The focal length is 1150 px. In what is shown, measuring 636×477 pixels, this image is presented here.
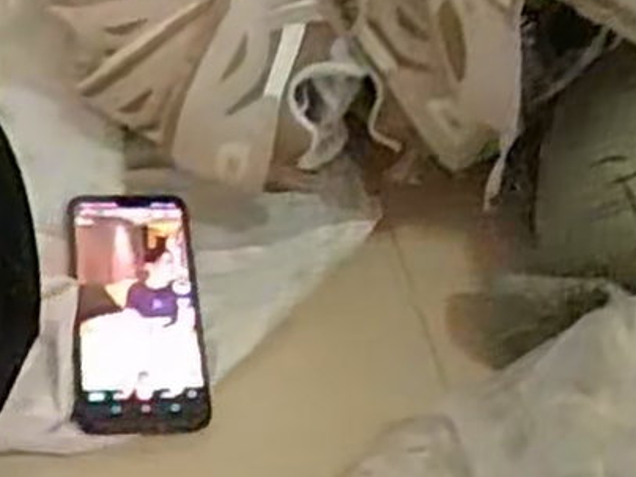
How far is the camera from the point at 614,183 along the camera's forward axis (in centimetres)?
64.4

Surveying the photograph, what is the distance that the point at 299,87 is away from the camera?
707mm

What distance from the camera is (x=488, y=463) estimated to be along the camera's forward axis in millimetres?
578

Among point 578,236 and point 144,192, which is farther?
point 144,192

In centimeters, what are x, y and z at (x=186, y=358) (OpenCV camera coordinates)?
(-7.7, 7.0, 67.6)

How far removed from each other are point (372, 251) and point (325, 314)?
0.053 meters

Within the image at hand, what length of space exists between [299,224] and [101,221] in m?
0.126

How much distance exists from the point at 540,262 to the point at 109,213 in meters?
0.269

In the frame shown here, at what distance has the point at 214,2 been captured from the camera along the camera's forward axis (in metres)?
0.680

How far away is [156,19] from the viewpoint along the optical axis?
0.693m

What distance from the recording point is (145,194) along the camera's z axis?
29.41 inches

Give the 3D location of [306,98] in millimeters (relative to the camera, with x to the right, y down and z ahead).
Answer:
(-7, -88, 722)

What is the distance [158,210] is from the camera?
2.425ft

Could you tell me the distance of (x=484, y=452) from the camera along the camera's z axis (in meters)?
0.583

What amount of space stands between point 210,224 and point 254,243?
0.114 feet

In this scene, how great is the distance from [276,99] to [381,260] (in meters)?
0.125

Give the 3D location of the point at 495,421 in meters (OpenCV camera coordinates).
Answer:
(0.089, 0.092, 0.588)

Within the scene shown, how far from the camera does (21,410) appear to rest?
0.625m

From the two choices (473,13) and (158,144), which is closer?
(473,13)

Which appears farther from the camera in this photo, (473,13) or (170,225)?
(170,225)

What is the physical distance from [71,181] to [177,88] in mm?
99
